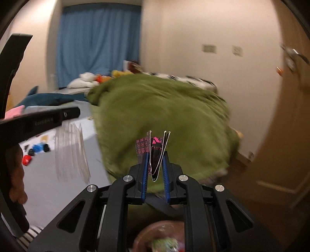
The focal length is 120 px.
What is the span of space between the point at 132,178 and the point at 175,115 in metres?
0.282

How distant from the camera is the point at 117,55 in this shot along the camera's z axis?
5.818 ft

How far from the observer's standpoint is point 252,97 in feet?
2.489

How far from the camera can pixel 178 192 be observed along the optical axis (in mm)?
66

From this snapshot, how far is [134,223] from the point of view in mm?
300

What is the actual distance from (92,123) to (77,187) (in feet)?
1.580

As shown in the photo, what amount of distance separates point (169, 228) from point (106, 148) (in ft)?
1.257

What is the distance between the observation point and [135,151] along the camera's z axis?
316 mm

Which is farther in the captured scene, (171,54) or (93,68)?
(93,68)

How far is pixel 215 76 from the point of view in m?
1.016

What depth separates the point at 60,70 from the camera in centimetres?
137.0

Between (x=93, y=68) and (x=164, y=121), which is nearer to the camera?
(x=164, y=121)

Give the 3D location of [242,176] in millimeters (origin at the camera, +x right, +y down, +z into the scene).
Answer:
(580, 329, 577)

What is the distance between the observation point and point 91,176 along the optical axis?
14.47 inches

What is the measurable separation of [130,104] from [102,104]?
1.619 feet

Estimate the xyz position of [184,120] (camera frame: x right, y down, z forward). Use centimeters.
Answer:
(8.1, -1.8, 31.9)

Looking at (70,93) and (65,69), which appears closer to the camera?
(70,93)
